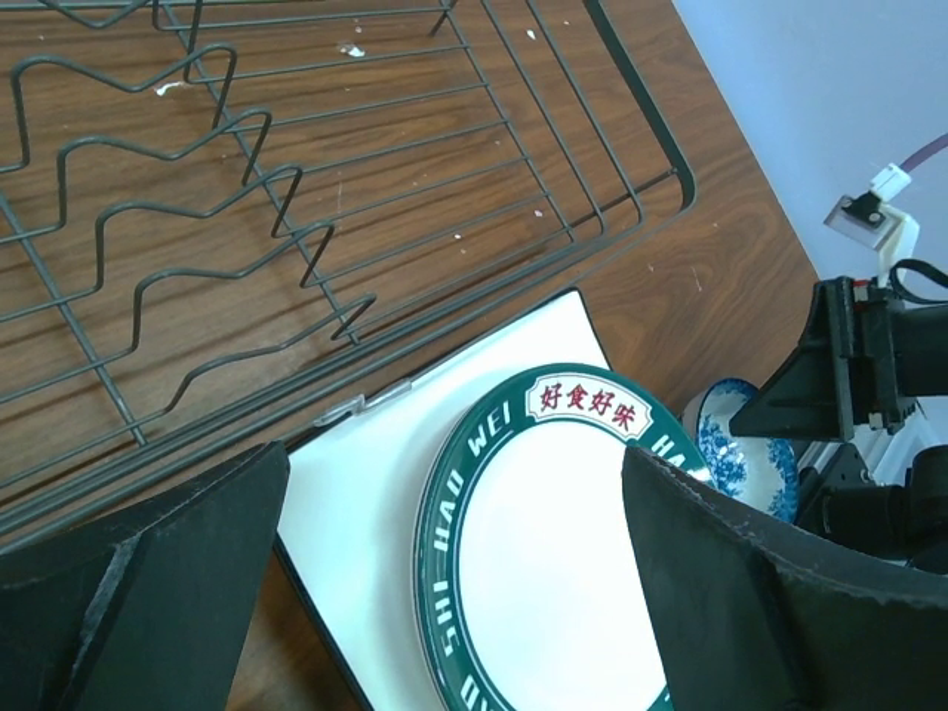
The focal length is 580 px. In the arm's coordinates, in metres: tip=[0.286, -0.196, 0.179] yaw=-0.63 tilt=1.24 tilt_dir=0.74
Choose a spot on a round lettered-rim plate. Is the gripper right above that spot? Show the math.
Round lettered-rim plate: at (573, 393)
Spot straight below the gripper: (334, 493)
Offset right in the image ≈ 0.124 m
Offset up in the image ≈ 0.059 m
Image right, in the arm's axes = (cos(yaw), sin(yaw)) = (cos(-0.63), sin(-0.63)) = (0.808, -0.589)
Image up, in the arm's axes = (-sin(yaw), cos(yaw)) = (0.589, 0.808)
Move = offset right * image right + offset up * image up = 0.124 * (0.808, -0.589) + 0.059 * (0.589, 0.808) = (0.135, -0.025) m
Goal = tip + move = (0.286, -0.196) + (0.135, -0.025) = (0.421, -0.221) m
Distance to move = sqrt(0.135^2 + (-0.025)^2) = 0.137 m
Lined up (within 0.02 m)? 0.137 >= 0.02, so no
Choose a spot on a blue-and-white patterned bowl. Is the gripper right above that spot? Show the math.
Blue-and-white patterned bowl: at (751, 467)
Spot straight below the gripper: (334, 493)
Offset right in the image ≈ 0.343 m
Offset up in the image ≈ 0.045 m
Image right, in the arm's axes = (cos(yaw), sin(yaw)) = (cos(-0.63), sin(-0.63)) = (0.808, -0.589)
Image up, in the arm's axes = (-sin(yaw), cos(yaw)) = (0.589, 0.808)
Move = offset right * image right + offset up * image up = 0.343 * (0.808, -0.589) + 0.045 * (0.589, 0.808) = (0.304, -0.166) m
Goal = tip + move = (0.286, -0.196) + (0.304, -0.166) = (0.590, -0.362) m
Distance to move = sqrt(0.304^2 + (-0.166)^2) = 0.346 m
Lined up (within 0.02 m)? 0.346 >= 0.02, so no
